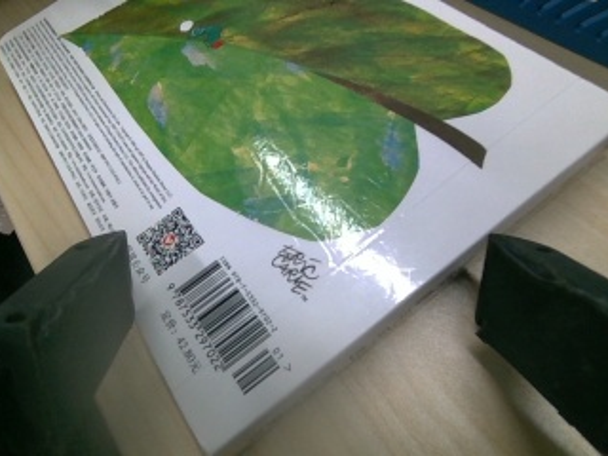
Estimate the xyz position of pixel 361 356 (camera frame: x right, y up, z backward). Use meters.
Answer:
(0.014, -0.032, -0.106)

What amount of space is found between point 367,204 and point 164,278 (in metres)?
0.050

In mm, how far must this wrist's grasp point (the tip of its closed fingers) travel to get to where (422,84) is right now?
57

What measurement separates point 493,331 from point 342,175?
0.149 ft

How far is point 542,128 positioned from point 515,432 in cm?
6.9

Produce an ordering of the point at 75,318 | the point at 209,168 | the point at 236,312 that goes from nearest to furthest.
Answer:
the point at 75,318, the point at 236,312, the point at 209,168

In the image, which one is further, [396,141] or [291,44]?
[291,44]

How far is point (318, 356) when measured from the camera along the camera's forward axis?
83 mm

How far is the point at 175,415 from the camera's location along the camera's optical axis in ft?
0.334

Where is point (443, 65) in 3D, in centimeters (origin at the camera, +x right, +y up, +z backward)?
(3.9, 4.6, -11.9)

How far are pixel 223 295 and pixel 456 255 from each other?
1.98 inches

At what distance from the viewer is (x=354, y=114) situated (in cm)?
10.7

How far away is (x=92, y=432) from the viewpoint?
0.101 m

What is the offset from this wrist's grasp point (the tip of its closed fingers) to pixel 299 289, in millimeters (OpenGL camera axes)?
(0, -7, 25)

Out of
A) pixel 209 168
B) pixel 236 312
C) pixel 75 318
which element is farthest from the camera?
pixel 209 168

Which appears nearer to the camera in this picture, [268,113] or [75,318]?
[75,318]

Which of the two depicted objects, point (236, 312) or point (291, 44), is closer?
point (236, 312)

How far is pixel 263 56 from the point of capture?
12.8 centimetres

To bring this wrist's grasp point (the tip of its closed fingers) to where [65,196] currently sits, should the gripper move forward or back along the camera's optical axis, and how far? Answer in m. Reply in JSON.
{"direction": "forward", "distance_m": 0.021}

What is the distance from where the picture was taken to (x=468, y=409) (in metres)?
0.098

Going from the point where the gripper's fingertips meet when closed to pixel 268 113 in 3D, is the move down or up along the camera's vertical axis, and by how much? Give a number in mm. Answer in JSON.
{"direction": "up", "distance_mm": 38}

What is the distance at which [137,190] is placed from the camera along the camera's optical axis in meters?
0.112

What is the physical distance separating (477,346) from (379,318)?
0.114 feet

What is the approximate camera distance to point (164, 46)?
14.4 cm

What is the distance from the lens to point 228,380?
3.24 inches

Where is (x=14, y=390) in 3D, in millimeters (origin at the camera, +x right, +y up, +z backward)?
(-38, -21, -50)
